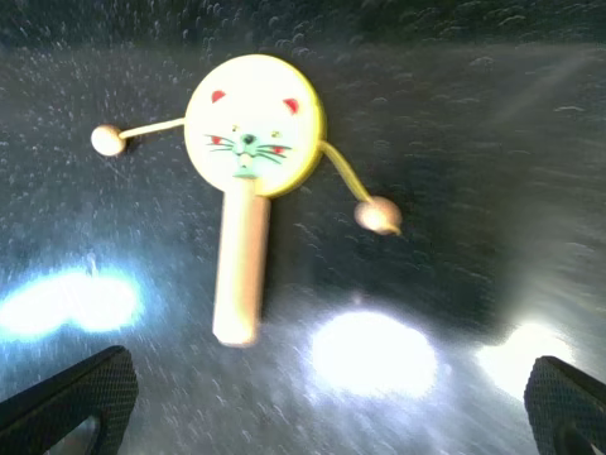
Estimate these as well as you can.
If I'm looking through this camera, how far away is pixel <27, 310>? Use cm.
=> Depth: 19.4 centimetres.
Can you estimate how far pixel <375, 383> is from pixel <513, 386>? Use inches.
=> About 2.0 inches, straight-line.
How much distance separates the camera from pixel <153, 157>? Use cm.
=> Roughly 17.5 centimetres from the viewpoint.
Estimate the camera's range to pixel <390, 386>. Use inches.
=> Approximately 6.1 inches.
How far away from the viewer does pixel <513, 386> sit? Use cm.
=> 14.3 centimetres, roughly.
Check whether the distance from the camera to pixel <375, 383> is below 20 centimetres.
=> yes
